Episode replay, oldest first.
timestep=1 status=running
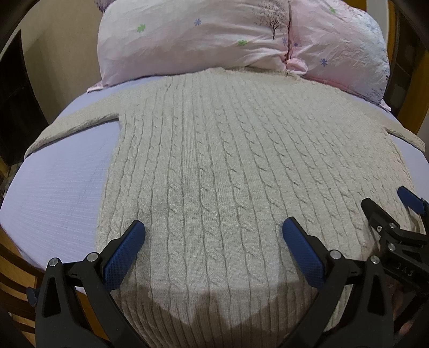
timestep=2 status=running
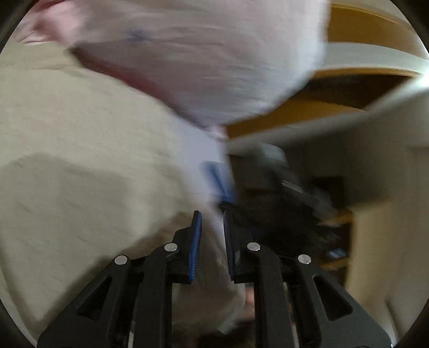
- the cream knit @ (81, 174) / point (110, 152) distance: 0.03 metres
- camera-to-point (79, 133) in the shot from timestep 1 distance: 0.21 metres
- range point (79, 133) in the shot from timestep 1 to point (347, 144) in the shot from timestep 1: 0.42 metres
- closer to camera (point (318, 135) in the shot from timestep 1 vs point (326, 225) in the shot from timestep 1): point (326, 225) in the shot from timestep 1
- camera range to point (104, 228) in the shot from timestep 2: 0.09 metres
